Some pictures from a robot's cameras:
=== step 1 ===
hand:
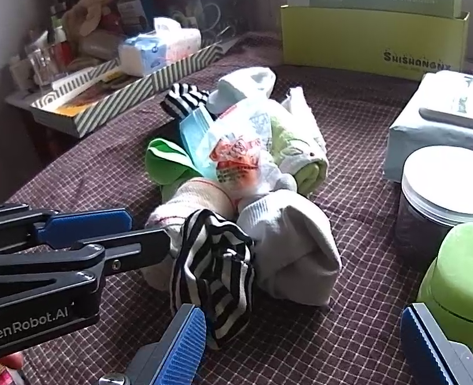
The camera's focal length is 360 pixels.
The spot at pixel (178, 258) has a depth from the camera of 202 millimetres.
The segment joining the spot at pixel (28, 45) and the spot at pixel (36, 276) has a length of 965 millimetres.
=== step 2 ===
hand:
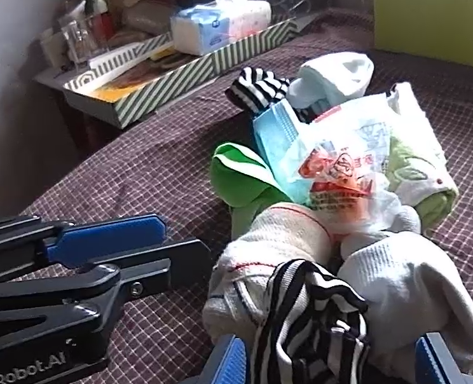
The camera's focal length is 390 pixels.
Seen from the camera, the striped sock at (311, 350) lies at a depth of 145 millimetres.
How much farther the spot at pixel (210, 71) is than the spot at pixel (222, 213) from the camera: 236 millimetres.
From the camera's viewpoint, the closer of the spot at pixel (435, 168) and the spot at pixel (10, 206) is the spot at pixel (435, 168).
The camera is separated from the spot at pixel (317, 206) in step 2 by 210 millimetres.
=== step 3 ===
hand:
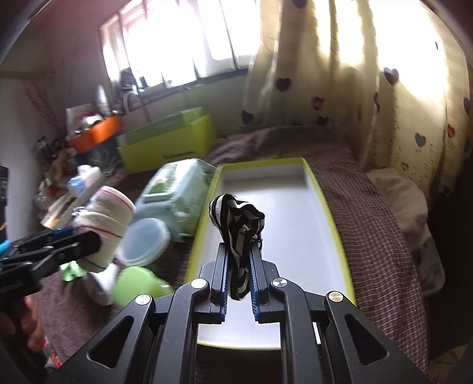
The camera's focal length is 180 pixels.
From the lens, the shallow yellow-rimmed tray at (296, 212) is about 255 millimetres away.
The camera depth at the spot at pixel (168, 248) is 199 millimetres.
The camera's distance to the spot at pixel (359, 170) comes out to 304 millimetres.
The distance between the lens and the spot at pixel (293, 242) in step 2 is 188 millimetres.
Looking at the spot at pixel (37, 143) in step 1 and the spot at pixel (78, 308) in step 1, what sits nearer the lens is the spot at pixel (78, 308) in step 1.
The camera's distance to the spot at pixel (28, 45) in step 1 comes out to 804 millimetres.
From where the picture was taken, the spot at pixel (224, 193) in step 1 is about 253 millimetres away.
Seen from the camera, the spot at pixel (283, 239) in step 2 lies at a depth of 188 millimetres.
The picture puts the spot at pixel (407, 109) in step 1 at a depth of 261 millimetres.
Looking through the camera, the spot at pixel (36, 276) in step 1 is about 113 millimetres away.
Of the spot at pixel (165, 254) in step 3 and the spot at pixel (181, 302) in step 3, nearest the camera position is the spot at pixel (181, 302) in step 3.
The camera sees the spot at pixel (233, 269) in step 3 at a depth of 111 millimetres.
